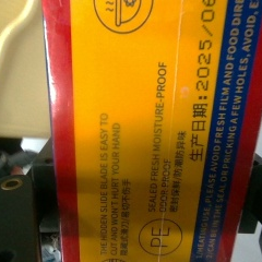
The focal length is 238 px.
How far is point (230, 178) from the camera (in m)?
0.070
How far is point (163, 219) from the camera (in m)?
0.074
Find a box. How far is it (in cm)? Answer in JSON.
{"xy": [157, 98], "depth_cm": 6.2}
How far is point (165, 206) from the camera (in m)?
0.073
